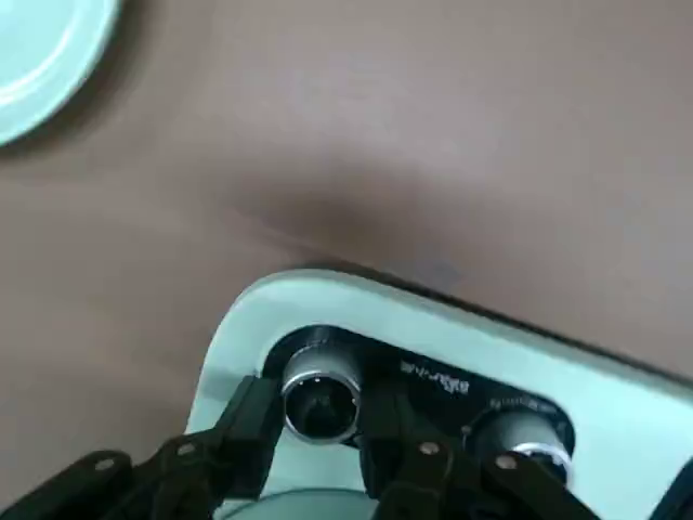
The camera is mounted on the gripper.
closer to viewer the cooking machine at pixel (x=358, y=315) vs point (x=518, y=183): The cooking machine at pixel (x=358, y=315).
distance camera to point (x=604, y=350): 223 mm.
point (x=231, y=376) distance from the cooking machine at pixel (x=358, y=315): 60 mm.
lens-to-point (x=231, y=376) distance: 174 mm.
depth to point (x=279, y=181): 208 mm.
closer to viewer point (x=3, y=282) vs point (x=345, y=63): Point (x=345, y=63).
